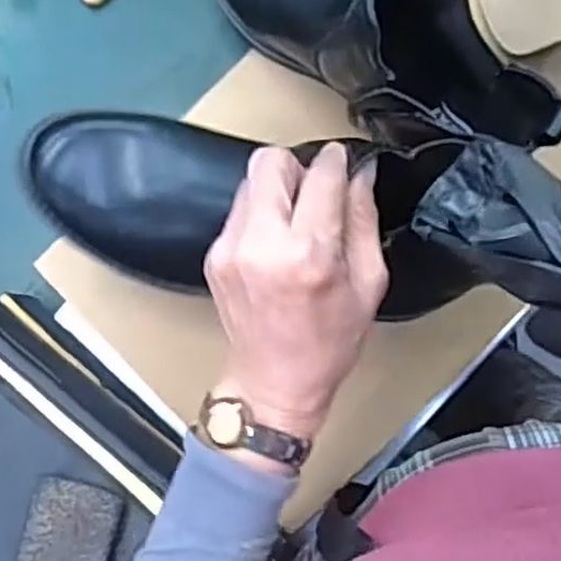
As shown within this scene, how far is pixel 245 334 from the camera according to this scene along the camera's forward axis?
326mm

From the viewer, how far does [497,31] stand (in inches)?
20.25

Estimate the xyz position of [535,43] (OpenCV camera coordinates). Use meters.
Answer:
(0.155, -0.144, 0.490)

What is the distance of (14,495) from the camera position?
430 mm

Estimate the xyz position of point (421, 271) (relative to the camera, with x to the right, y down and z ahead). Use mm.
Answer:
(74, -4, 421)

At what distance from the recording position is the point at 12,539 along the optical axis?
42.9 centimetres

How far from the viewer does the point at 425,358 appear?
0.511 m

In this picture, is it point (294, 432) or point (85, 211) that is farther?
point (85, 211)

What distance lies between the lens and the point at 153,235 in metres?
0.407

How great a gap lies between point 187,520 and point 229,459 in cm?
3.2

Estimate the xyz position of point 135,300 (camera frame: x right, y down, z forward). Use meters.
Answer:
(-0.097, 0.014, 0.521)

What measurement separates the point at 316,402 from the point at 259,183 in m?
0.096

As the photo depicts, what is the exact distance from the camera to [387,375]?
1.705 feet

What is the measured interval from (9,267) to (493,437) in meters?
0.360

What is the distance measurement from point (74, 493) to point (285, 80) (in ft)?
0.954

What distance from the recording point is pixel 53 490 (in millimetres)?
422

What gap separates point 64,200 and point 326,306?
0.187 m

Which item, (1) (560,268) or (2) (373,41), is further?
(2) (373,41)

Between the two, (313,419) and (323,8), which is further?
(323,8)

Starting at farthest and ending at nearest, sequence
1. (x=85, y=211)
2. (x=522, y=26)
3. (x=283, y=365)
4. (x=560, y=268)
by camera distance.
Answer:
(x=522, y=26)
(x=85, y=211)
(x=283, y=365)
(x=560, y=268)

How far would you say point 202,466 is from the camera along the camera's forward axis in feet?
1.102

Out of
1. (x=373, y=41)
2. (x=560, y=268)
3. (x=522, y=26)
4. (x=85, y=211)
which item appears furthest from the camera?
(x=522, y=26)

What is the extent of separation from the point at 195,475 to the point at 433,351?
223 mm
